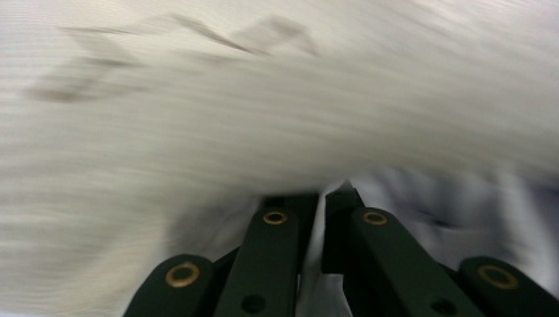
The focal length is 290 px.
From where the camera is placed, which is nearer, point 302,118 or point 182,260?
point 182,260

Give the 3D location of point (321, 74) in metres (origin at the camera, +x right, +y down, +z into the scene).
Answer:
(0.017, -0.035, 0.119)

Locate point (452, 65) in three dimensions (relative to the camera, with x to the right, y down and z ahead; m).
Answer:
(0.069, -0.037, 0.113)

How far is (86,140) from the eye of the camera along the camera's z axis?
0.127m

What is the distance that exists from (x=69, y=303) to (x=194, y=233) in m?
0.051

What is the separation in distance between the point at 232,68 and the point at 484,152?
11.1cm

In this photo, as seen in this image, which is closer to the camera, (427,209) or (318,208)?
(318,208)

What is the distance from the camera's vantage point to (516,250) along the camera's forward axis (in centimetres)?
11.1

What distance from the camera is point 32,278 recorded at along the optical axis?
0.109 meters

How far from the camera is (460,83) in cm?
11.2

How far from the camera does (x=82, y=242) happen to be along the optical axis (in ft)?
0.390

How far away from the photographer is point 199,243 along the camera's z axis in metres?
0.124

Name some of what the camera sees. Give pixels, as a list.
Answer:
- blurred mesh (264, 119)

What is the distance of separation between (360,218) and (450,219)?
0.083m

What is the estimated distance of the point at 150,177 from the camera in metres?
0.122

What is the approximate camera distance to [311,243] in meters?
0.081

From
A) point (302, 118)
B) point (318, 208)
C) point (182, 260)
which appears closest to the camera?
point (182, 260)

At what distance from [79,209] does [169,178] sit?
0.133ft
